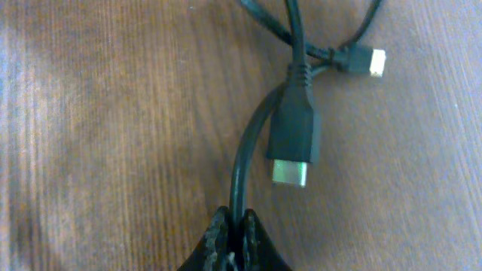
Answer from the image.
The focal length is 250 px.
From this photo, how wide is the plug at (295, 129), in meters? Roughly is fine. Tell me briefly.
A gripper closing on the plug at (295, 129) needs an opening of about 0.02 m.
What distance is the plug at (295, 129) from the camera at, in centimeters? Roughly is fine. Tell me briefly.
The camera sees the plug at (295, 129) at a depth of 10 cm.
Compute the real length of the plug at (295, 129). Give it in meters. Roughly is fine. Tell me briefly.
The length of the plug at (295, 129) is about 0.05 m.
